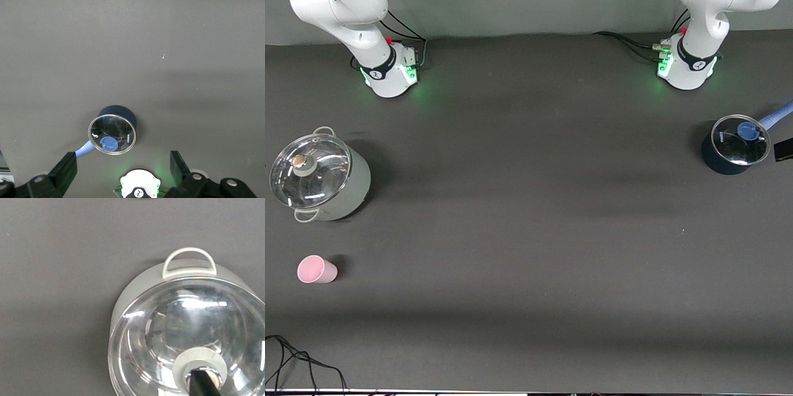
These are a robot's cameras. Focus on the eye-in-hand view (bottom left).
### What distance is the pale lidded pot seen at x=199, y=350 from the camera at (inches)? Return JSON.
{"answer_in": 17.2}

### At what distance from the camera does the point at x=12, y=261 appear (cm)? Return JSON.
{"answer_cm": 56.4}

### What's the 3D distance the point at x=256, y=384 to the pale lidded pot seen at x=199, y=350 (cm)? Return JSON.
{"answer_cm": 15.5}

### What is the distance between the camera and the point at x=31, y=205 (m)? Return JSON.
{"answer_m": 0.537}

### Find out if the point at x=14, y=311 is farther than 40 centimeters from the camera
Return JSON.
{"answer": true}

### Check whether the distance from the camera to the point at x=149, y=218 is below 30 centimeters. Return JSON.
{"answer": false}

